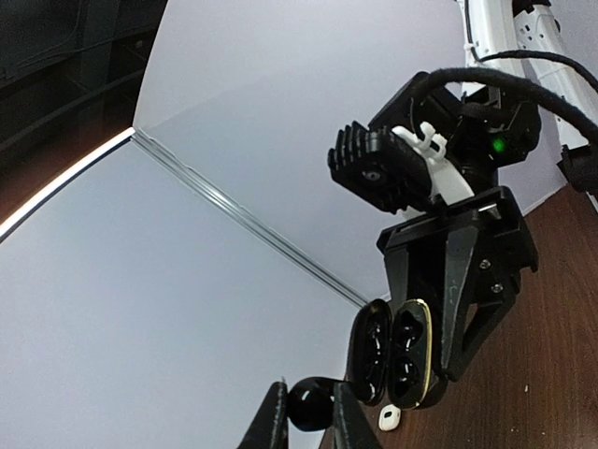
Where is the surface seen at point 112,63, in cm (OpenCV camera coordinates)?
(-164.7, -144.3, 203.7)

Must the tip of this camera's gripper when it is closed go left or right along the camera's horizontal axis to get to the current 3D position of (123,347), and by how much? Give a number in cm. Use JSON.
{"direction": "left", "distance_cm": 41.3}

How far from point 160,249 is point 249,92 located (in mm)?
460

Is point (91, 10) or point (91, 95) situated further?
point (91, 95)

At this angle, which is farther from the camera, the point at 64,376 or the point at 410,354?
the point at 64,376

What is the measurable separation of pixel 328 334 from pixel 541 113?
782mm

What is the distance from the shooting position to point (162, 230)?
31.50 inches

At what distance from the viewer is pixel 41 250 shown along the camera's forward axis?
58.5cm

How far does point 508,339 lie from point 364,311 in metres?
0.42

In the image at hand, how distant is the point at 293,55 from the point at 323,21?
3.96 inches

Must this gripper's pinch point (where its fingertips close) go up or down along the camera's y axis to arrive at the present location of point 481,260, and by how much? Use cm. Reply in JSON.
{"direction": "up", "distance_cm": 3.9}

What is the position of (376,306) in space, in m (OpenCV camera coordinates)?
(0.034, 0.036, 0.151)

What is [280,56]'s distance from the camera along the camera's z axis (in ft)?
1.98

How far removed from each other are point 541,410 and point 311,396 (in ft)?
1.31

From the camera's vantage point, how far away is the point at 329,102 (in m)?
0.64

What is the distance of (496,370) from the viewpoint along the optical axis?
395mm

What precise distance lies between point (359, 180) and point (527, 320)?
17.22 inches

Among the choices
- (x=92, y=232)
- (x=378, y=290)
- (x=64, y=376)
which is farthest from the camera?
(x=378, y=290)

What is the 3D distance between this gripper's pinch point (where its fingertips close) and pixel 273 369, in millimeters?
720

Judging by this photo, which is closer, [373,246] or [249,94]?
[249,94]

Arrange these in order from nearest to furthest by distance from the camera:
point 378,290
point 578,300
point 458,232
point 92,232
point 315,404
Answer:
point 315,404 < point 458,232 < point 578,300 < point 92,232 < point 378,290

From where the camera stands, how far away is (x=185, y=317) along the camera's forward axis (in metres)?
0.71

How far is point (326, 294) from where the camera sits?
965 millimetres

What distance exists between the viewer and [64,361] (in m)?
0.50

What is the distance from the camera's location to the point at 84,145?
2329 mm

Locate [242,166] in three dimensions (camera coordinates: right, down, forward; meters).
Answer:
(-0.179, -0.188, 0.842)

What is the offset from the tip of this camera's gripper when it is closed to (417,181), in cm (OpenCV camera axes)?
(5.4, -7.9, 5.6)
